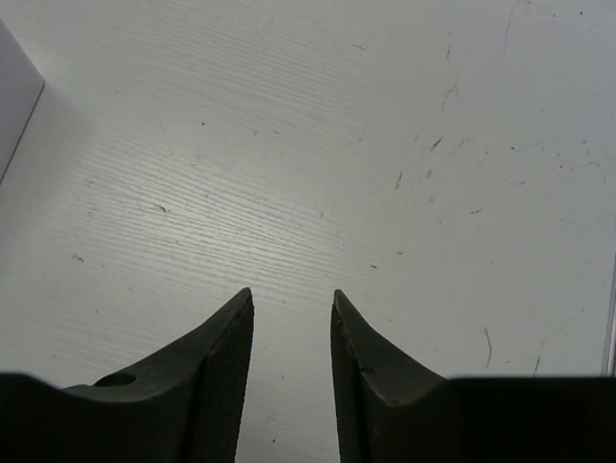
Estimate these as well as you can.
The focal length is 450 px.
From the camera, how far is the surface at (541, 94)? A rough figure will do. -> 37cm
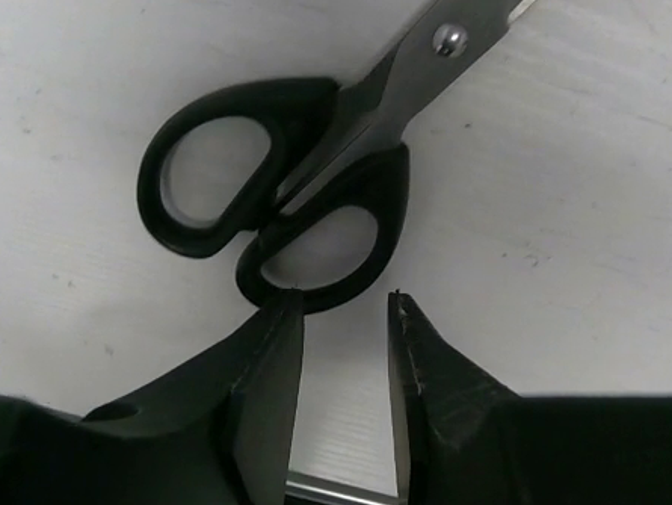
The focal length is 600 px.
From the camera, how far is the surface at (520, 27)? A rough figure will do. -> 12cm
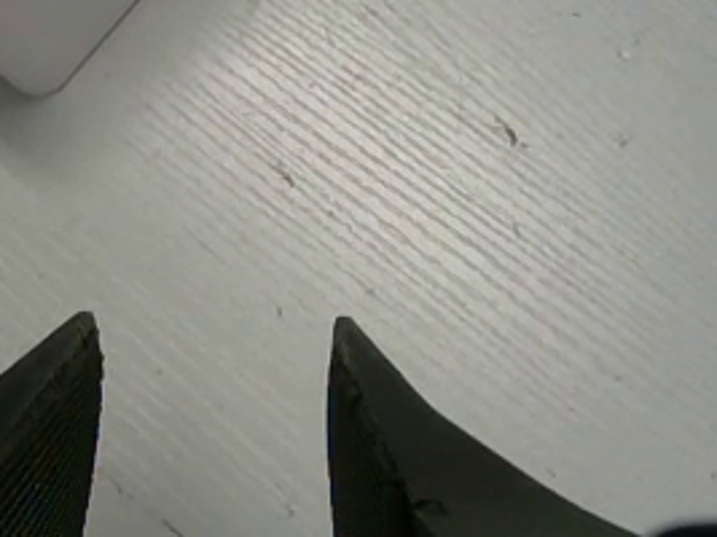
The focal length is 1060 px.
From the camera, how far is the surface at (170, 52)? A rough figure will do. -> 29cm
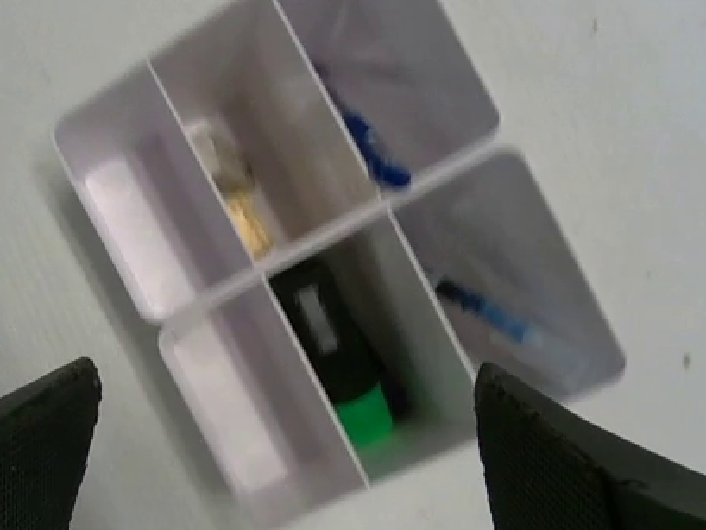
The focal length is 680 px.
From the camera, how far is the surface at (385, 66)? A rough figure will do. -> 34cm
